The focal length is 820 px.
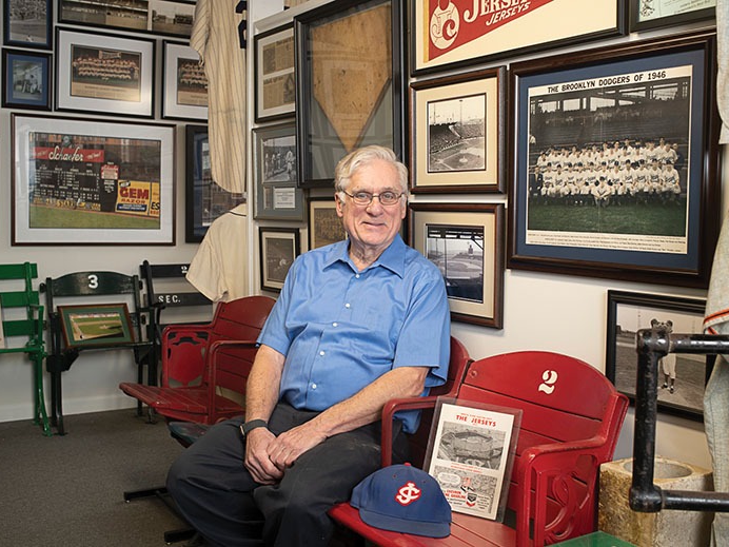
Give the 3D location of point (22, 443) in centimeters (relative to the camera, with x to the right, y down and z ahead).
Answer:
(-193, 96, 465)

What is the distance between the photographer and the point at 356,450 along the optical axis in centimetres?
232

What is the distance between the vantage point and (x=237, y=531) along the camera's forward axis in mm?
2508

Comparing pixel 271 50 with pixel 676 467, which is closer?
pixel 676 467

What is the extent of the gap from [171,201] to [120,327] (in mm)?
927

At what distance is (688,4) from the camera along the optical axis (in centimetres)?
192

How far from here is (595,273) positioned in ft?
7.24

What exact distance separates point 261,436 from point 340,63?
153 cm

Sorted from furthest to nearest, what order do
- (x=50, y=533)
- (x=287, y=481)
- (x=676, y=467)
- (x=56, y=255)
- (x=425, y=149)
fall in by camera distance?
(x=56, y=255)
(x=50, y=533)
(x=425, y=149)
(x=287, y=481)
(x=676, y=467)

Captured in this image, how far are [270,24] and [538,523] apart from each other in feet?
8.95

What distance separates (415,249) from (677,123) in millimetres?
1118

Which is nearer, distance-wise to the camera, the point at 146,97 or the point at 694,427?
the point at 694,427

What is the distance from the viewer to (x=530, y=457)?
181 cm

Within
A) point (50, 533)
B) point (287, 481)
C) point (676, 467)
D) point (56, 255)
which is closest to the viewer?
point (676, 467)

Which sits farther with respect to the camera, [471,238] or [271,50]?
[271,50]

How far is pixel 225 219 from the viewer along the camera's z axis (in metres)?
4.14

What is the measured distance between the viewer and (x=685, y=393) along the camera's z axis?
1.99 m

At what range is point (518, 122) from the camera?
240cm

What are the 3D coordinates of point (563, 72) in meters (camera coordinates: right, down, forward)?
(0.55, -0.56, 2.26)

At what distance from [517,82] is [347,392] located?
107 cm

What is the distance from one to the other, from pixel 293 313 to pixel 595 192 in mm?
1087

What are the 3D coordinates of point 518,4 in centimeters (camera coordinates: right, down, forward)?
(45, -79, 239)

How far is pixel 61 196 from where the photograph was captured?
525 cm
